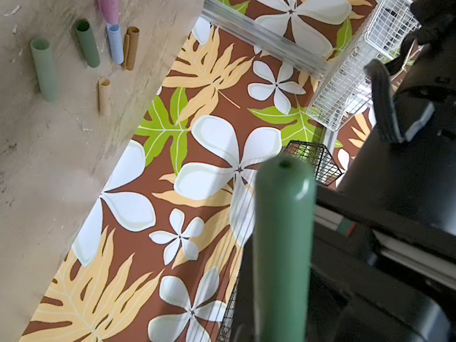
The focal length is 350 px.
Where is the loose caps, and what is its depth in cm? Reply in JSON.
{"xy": [87, 41], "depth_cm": 31.2}
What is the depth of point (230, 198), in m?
0.713
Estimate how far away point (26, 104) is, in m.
0.279
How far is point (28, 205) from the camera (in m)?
0.352
